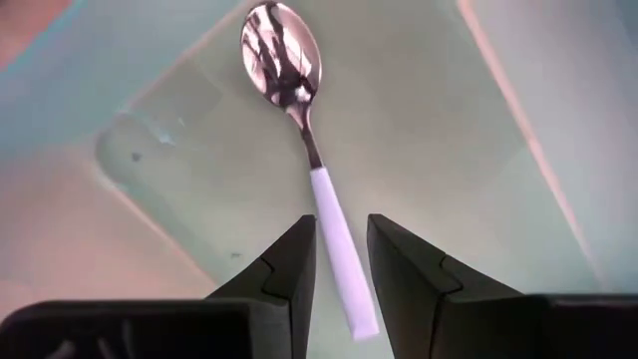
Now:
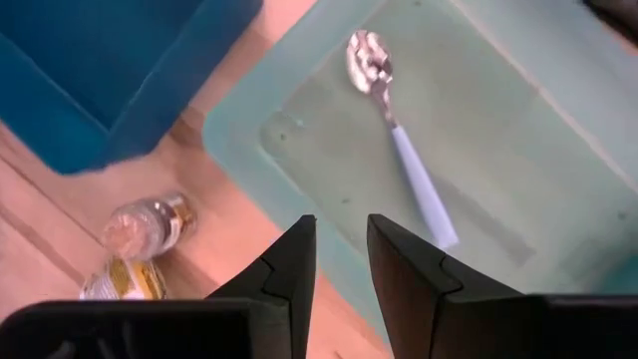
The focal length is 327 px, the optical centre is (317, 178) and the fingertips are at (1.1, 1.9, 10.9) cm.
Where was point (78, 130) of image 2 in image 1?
out of view
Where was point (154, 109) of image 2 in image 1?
out of view
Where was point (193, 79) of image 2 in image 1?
out of view
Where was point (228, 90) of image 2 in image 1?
[17, 54]
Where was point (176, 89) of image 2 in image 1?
out of view
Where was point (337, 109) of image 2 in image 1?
[228, 122]
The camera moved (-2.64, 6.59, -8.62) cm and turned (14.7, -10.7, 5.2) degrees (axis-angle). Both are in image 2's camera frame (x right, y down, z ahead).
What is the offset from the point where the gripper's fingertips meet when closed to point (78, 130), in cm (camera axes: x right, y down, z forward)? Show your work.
Same point in image 1: out of view, so can't triangulate
Estimated depth: about 24.0 cm
Right of the camera: about -17.9 cm
Down from the camera: about -3.6 cm
From the fingertips = (right, down, depth) - fingertips = (-17.9, -3.6, 24.0) - (1.1, 1.9, 10.9) = (-19.0, -5.5, 13.1) cm
Between the fingers? no
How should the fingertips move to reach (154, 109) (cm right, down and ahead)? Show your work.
Same point in image 1: out of view, so can't triangulate
Estimated depth: about 20.8 cm
Right of the camera = (x - centre x) * depth / focal length = (154 - 317) * 20.8 / 327 = -10.4 cm
Down from the camera = (y - centre y) * depth / focal length = (109 - 178) * 20.8 / 327 = -4.4 cm
From the fingertips = (right, down, depth) - fingertips = (-10.4, -4.4, 20.8) - (1.1, 1.9, 10.9) = (-11.5, -6.3, 9.9) cm
Between the fingers? no
